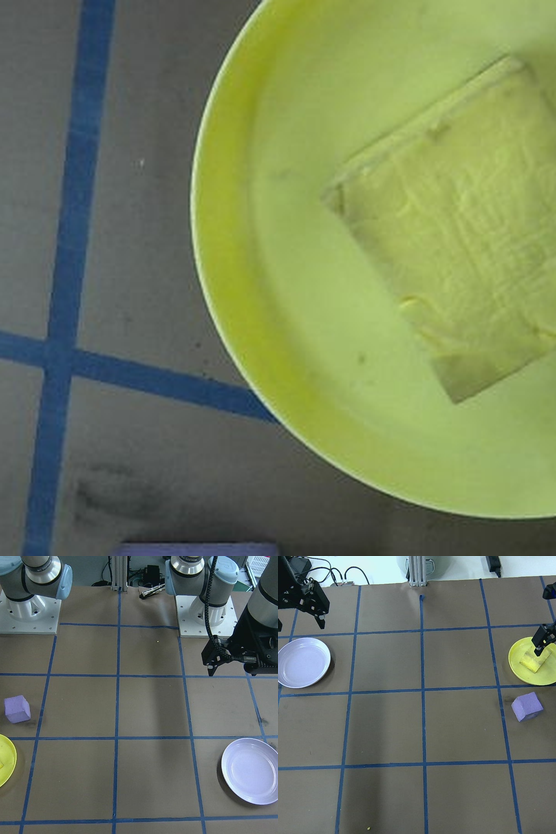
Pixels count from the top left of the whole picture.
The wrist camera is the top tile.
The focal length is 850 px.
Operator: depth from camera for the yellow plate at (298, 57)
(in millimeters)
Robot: 245 millimeters
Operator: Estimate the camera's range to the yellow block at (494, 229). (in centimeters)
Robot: 19.3 centimeters
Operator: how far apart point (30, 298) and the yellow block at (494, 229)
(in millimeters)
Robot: 162 millimeters
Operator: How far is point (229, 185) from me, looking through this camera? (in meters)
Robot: 0.255 meters
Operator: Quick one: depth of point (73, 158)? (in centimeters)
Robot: 27.1 centimeters
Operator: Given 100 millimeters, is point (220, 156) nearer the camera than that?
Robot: no
